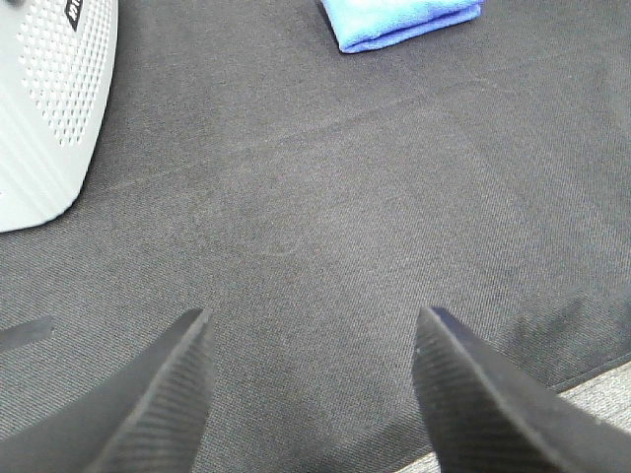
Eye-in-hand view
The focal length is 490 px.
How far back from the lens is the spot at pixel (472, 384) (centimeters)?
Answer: 8.6 centimeters
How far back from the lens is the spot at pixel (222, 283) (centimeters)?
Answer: 37.2 centimeters
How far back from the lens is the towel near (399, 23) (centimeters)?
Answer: 49.5 centimeters
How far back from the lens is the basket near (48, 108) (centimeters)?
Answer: 35.3 centimeters
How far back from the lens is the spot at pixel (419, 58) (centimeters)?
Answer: 51.0 centimeters
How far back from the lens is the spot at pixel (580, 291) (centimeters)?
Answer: 37.5 centimeters
